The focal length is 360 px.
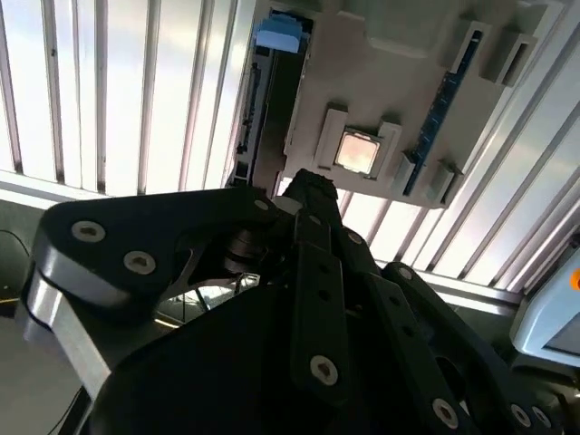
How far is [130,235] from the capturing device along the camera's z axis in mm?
77

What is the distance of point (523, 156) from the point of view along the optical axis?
0.328 meters

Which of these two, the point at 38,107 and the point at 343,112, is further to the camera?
the point at 38,107

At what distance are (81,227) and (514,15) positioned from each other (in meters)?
0.317

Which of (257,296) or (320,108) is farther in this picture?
(320,108)

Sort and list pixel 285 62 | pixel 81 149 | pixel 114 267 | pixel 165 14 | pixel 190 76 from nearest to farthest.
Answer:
pixel 114 267 → pixel 285 62 → pixel 165 14 → pixel 190 76 → pixel 81 149

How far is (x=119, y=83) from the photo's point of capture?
0.306m

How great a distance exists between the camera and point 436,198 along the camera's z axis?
0.319 m

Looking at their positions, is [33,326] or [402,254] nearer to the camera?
[33,326]

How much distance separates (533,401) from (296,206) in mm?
88

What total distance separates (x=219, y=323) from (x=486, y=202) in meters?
0.354

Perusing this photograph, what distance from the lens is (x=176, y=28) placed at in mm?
282

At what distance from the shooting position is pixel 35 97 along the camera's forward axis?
314 mm

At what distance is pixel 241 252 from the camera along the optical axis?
0.107 m

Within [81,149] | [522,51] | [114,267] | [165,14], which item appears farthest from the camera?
[81,149]

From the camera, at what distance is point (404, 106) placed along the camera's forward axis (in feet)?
0.979

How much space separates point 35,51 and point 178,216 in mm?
305

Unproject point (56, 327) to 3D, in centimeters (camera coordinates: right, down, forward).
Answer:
(-4.7, 2.3, 7.2)

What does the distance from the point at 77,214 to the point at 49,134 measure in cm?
32.1

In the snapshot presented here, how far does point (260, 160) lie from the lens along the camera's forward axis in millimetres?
171

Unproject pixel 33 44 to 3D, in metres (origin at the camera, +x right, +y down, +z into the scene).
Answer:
(-0.209, -0.140, 0.291)

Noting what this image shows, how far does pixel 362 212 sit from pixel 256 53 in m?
0.244

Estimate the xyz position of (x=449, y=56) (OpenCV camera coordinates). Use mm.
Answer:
(121, -120, 268)
